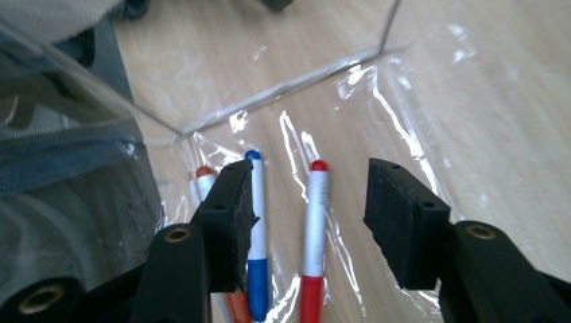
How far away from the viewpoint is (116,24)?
30.3 cm

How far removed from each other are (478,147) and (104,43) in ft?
1.21

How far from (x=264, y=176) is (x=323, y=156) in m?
0.05

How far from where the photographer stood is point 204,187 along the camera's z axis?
0.799 ft

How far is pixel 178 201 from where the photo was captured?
261 millimetres

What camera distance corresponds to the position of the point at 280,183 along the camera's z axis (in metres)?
0.25

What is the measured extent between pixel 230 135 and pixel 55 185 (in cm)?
17.4

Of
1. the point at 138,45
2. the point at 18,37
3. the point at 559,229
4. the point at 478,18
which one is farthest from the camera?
the point at 138,45

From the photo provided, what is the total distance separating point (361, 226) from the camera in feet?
0.78

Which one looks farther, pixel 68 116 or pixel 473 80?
pixel 68 116

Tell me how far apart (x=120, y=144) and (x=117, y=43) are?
0.341ft

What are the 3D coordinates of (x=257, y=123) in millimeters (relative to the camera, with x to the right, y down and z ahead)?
(-24, -35, 265)

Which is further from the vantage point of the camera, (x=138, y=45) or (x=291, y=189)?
(x=138, y=45)

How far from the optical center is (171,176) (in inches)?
10.45

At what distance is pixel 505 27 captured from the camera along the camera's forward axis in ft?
0.83

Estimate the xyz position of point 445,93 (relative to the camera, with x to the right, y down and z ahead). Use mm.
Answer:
(137, -58, 250)

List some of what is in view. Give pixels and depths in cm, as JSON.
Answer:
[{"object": "red-capped marker", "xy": [313, 236], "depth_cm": 22.5}, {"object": "blue-capped marker", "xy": [257, 269], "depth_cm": 23.0}]

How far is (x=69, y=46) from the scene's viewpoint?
303mm
